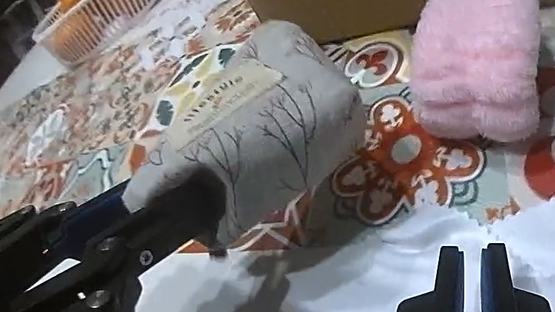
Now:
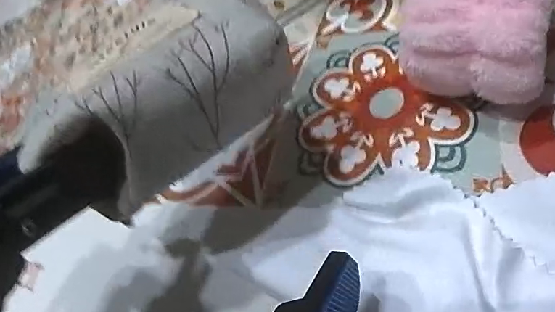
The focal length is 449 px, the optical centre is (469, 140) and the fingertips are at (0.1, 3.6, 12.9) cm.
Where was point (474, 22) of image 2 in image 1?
[472, 76]
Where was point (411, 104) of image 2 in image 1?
[428, 149]
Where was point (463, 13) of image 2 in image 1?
[462, 68]
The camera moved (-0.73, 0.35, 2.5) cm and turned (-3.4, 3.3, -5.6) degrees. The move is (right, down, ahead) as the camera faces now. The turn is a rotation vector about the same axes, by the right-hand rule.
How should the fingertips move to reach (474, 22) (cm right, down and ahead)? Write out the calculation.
Same point in image 1: (472, 76)
Lens distortion: too large to triangulate
Estimated depth ≈ 14.2 cm
Right of the camera = (x - centre x) · depth / focal length = (474 - 469) · 14.2 / 449 = 0.2 cm
Down from the camera = (y - centre y) · depth / focal length = (22 - 140) · 14.2 / 449 = -3.7 cm
From the fingertips = (right, down, depth) - fingertips = (0.2, -3.7, 14.2) - (0.1, 3.6, 12.9) = (0.1, -7.3, 1.3) cm
Between the fingers? no
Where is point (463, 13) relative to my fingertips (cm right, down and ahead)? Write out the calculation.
Same point in image 1: (462, 68)
Lens distortion: too large to triangulate
Estimated depth ≈ 14.3 cm
Right of the camera ≈ -0.2 cm
Down from the camera ≈ -4.2 cm
From the fingertips = (right, down, depth) - fingertips = (-0.2, -4.2, 14.3) - (0.1, 3.6, 12.9) = (-0.3, -7.8, 1.4) cm
Between the fingers? no
